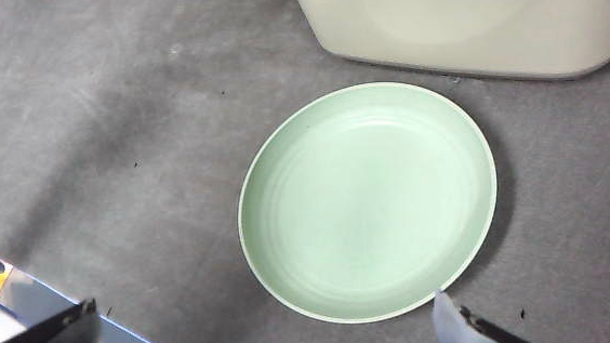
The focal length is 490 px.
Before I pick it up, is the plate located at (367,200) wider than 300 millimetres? no
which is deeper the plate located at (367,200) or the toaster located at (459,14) the plate
